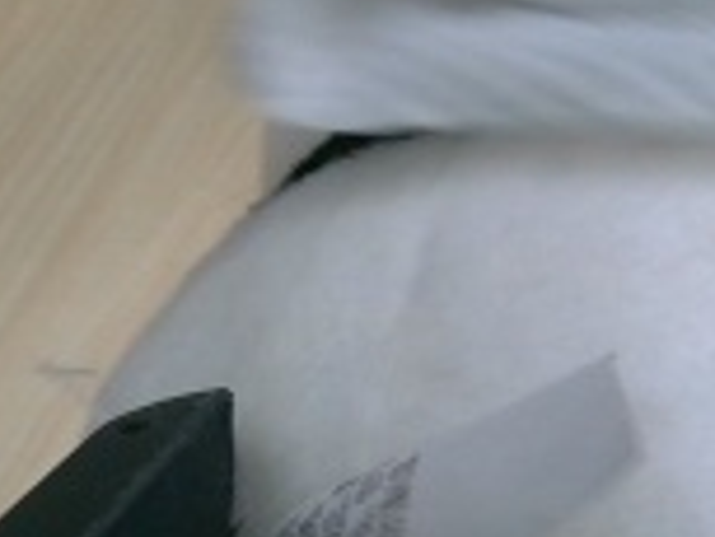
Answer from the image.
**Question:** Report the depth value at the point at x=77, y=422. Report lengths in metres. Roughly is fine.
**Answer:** 0.24

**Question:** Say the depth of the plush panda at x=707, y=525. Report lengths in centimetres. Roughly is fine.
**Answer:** 8

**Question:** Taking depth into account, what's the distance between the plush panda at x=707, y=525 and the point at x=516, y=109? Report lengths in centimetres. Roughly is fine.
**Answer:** 6

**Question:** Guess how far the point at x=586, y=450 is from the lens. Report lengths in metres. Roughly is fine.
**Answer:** 0.08

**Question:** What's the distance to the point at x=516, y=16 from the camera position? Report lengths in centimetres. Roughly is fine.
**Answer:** 12

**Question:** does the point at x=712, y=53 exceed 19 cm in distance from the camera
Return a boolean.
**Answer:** False

